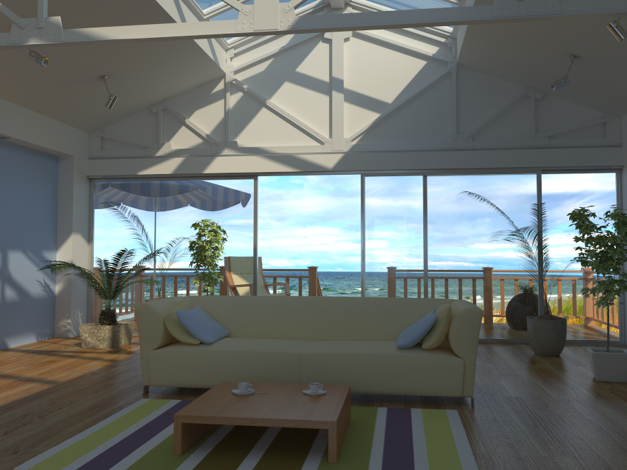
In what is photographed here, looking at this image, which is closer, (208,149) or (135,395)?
(135,395)

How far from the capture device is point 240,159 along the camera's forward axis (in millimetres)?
7426

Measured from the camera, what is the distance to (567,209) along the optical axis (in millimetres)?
6986

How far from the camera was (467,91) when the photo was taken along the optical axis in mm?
7168

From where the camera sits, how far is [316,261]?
13.9 meters

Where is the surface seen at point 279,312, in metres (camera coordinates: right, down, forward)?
(-0.27, 0.62, 4.87)

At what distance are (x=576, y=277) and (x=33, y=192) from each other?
6.25 meters

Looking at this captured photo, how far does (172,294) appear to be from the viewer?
300 inches

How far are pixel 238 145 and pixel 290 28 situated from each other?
424 cm

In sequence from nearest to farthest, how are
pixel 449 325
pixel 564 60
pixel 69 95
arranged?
1. pixel 449 325
2. pixel 564 60
3. pixel 69 95

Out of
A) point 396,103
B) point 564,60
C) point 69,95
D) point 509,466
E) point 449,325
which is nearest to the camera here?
point 509,466

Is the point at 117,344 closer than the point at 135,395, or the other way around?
the point at 135,395

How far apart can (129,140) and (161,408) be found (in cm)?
462

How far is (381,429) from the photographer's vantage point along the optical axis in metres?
3.46

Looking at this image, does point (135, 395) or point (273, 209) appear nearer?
point (135, 395)

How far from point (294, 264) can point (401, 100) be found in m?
7.20

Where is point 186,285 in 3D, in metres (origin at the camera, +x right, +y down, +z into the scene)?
(-1.58, 0.63, 7.60)

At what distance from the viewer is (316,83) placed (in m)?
7.42

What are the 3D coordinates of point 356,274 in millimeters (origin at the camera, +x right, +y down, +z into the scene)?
(981, 902, 13842)

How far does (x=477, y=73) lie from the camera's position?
282 inches

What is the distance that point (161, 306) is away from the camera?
14.7 ft

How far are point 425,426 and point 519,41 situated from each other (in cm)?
404

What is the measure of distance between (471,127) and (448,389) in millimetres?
3994
